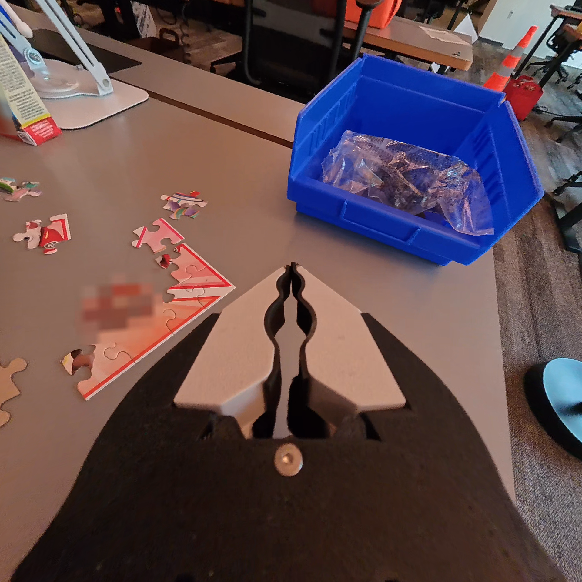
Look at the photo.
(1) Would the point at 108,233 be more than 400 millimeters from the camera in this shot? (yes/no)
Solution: No.
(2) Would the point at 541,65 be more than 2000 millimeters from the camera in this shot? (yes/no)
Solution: Yes.
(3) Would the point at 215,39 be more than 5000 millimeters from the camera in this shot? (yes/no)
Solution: No.
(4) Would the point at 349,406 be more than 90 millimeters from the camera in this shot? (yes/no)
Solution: No.
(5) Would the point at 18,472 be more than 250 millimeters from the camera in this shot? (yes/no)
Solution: No.
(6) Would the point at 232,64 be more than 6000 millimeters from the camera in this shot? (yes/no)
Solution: No.
